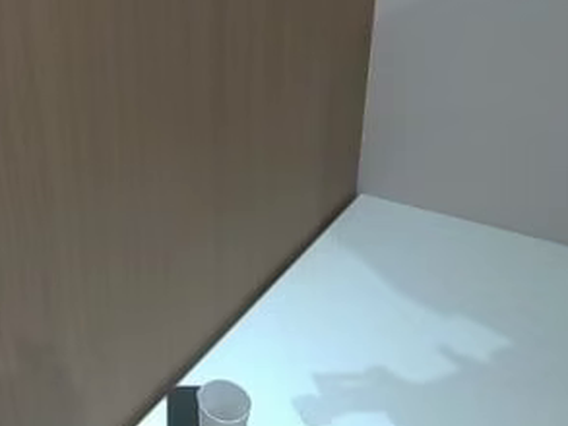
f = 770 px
What's the camera depth reading for the surface at 284,101? Use a full sentence. Answer: The surface at 284,101 appears at a camera distance of 0.623 m.
How far away does the surface at 18,372 sit from the point where this was shot? Use a full sentence. Answer: The z-distance from the camera to the surface at 18,372 is 0.399 m.
distance from camera to the surface at 274,297? Use a full sentence. Answer: The surface at 274,297 appears at a camera distance of 0.699 m.
I need the actual distance from the surface at 415,128 to the surface at 355,388, not the on-screen one. Use a full sentence. Answer: Measured point to point, the surface at 415,128 and the surface at 355,388 are 0.318 m apart.
Of the two, the surface at 415,128 and the surface at 355,388, which is closest to the camera? Use a full sentence. Answer: Of the surface at 415,128 and the surface at 355,388, the camera is closer to the surface at 355,388.
